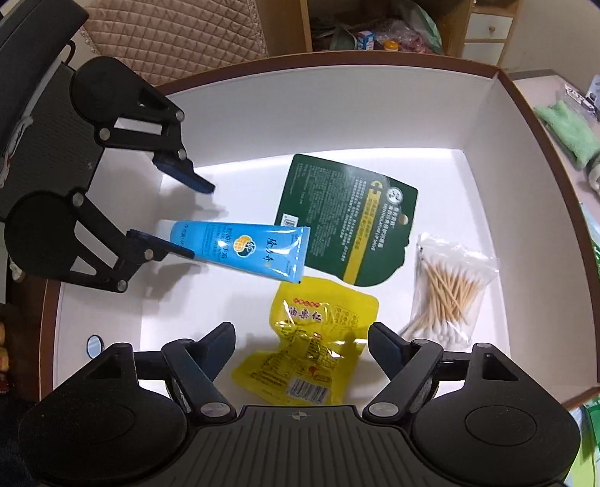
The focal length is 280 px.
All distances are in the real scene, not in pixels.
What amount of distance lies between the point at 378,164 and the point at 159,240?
20.9 cm

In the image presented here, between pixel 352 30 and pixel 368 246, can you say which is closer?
pixel 368 246

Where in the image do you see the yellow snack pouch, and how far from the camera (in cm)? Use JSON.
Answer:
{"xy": [311, 354], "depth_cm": 19.0}

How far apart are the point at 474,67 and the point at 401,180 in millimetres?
132

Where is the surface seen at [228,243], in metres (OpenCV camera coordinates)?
(-0.059, 0.000, 0.234)

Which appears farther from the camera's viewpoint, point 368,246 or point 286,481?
point 368,246

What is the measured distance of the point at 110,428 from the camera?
1.60 inches

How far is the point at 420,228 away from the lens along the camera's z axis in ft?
0.79

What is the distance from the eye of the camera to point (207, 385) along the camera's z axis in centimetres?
6.6

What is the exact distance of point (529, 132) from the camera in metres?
0.15

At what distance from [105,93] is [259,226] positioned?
0.523 ft

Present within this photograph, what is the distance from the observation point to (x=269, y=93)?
0.21 metres

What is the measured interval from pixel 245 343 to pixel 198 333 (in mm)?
45

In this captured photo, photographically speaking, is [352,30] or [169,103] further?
[352,30]

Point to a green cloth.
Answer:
(565, 127)

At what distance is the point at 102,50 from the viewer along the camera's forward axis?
0.45m

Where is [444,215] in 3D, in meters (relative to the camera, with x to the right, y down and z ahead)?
(0.133, -0.028, 0.241)

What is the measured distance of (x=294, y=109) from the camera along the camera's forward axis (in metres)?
0.23

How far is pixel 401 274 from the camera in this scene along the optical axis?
0.742 feet
